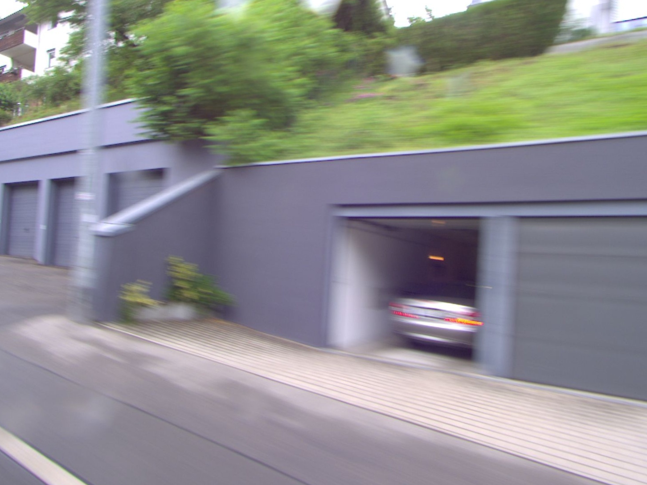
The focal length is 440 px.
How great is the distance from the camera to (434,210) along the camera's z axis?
22.3 ft

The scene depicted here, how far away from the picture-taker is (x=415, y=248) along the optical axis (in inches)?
444

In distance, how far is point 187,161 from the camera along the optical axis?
33.9 feet

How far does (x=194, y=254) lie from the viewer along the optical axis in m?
8.64

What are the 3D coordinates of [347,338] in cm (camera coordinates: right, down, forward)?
(47, 176, 827)

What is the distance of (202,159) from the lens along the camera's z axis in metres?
10.1

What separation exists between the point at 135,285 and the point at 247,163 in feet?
10.6

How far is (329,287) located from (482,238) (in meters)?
6.59

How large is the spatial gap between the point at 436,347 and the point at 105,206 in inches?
366

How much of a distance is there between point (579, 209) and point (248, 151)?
6030 millimetres

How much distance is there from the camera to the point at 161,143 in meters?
10.9

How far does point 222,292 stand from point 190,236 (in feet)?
3.92

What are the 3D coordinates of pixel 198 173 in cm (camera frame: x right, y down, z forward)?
(-280, -150, 1010)

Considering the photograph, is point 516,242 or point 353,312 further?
point 353,312

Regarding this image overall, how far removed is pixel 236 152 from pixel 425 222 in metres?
3.88

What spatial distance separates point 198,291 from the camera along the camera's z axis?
8.30m

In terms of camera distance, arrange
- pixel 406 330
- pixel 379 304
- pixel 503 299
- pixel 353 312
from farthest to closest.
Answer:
pixel 379 304
pixel 353 312
pixel 406 330
pixel 503 299

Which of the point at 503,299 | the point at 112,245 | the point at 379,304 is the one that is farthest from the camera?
the point at 379,304

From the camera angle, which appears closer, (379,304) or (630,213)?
(630,213)

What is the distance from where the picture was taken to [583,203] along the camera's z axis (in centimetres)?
573

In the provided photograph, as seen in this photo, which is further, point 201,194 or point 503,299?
point 201,194

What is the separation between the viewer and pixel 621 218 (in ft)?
18.2

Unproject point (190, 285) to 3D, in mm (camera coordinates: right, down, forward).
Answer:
(-2481, 788, 8318)
